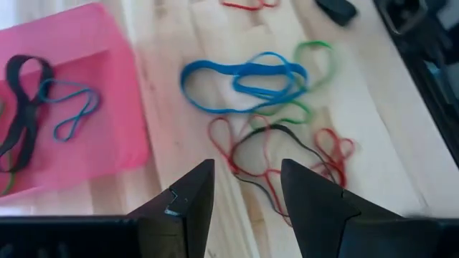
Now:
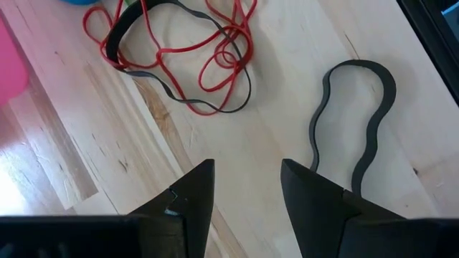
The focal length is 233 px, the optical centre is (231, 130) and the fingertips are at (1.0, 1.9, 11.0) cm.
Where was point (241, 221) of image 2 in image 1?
out of view
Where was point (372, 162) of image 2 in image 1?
out of view
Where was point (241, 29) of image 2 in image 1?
[337, 166]
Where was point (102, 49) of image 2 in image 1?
[221, 153]
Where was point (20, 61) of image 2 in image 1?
[145, 143]
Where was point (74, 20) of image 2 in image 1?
[201, 122]
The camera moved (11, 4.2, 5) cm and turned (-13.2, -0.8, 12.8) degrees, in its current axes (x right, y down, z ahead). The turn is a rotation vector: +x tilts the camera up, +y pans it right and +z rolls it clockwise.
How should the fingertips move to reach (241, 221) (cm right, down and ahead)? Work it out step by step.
Same point in image 1: out of view, so can't triangulate
Depth by eye ~ 21.0 cm
Right of the camera = (x - centre x) * depth / focal length = (241 - 231) * 21.0 / 233 = 0.9 cm
Down from the camera = (y - centre y) * depth / focal length = (221 - 130) * 21.0 / 233 = 8.2 cm
From the fingertips = (right, down, depth) - fingertips = (0.9, 8.2, 21.0) - (1.0, 1.9, 11.0) = (-0.1, 6.3, 10.0) cm
Between the fingers? no
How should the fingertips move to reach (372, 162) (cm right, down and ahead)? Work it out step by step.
Same point in image 1: out of view, so can't triangulate
Depth by eye ~ 19.2 cm
Right of the camera ~ 11.8 cm
Down from the camera ~ 2.6 cm
From the fingertips = (right, down, depth) - fingertips = (11.8, 2.6, 19.2) - (1.0, 1.9, 11.0) = (10.8, 0.7, 8.2) cm
Between the fingers? no
